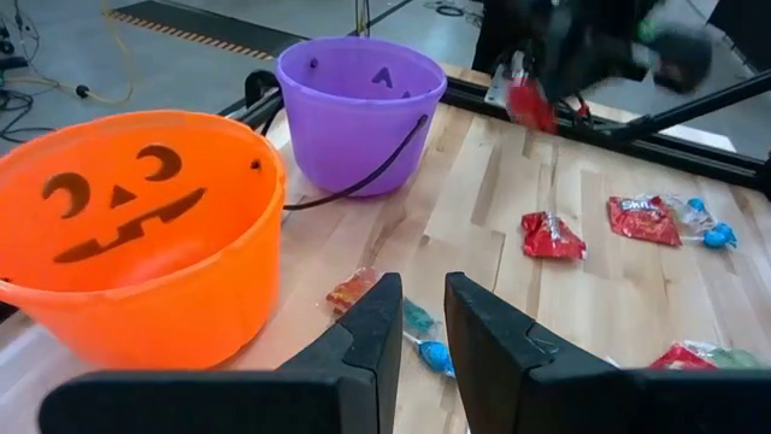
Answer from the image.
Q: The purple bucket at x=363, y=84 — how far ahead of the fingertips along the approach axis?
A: 43.9 cm
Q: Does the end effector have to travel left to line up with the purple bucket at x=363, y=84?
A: Yes
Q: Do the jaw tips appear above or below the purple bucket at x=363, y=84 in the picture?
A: Below
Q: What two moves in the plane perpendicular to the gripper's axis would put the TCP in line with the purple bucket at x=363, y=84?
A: Left 4.5 cm; up 4.8 cm
